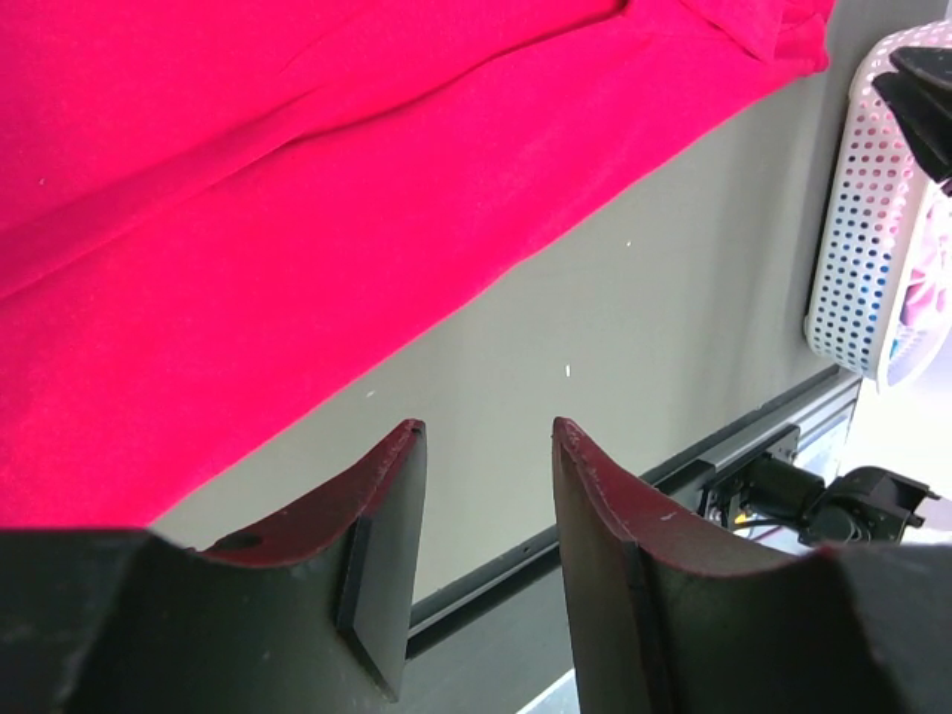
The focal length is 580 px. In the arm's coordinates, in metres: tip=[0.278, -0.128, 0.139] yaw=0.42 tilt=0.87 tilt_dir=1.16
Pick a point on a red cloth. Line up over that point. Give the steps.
Red cloth: pixel (253, 189)
Going straight down, the gripper lands at: (292, 331)
Gap right in the picture ≈ -0.010 m
Gap up in the picture ≈ 0.057 m
Picture right, in the arm's axes = (cos(yaw), sin(yaw)) = (cos(0.42), sin(0.42)) = (0.913, 0.408)
Picture up, in the arm's axes = (-sin(yaw), cos(yaw)) = (-0.408, 0.913)
Move = gap right × picture right + gap up × picture up = -0.010 × (0.913, 0.408) + 0.057 × (-0.408, 0.913) = (-0.032, 0.048) m
New position = tip + move = (0.278, -0.128) + (-0.032, 0.048) = (0.246, -0.080) m
Distance to move = √((-0.032)² + 0.048²) = 0.058 m
Lined up already (within 0.02 m)? 0.058 ≥ 0.02, so no
